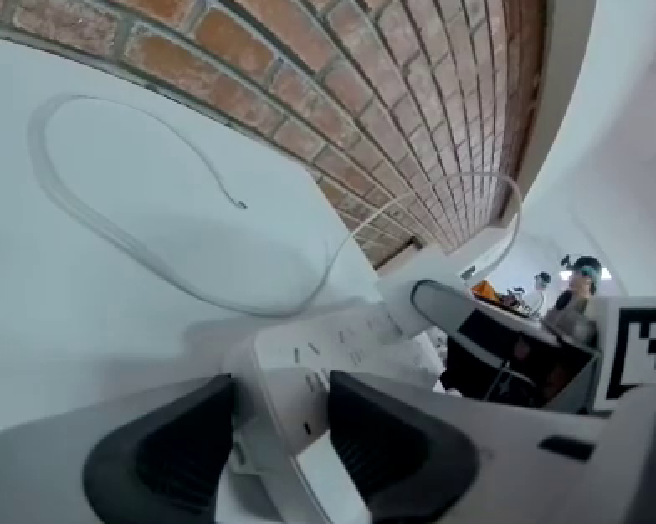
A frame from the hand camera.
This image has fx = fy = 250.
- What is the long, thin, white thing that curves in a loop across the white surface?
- It is a white cable or cord.
- Tell me the distance between the camera and the surface at 149,210. (in centimetres) Format: JSON
- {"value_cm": 12.7}
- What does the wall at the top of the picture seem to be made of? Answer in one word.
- Brick
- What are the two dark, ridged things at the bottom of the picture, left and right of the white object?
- They are the fingers of the gripper.
